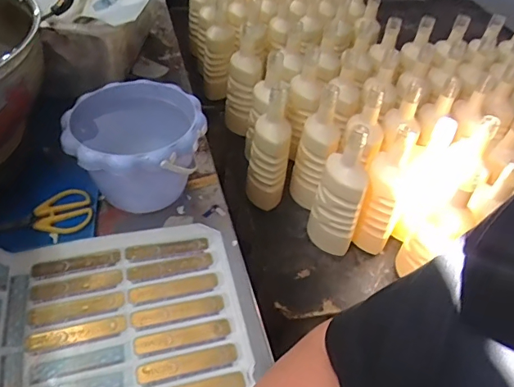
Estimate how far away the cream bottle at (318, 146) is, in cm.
85.3
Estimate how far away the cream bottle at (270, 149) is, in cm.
84.1
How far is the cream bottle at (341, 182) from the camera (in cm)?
80.0
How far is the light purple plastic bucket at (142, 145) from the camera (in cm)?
56.2
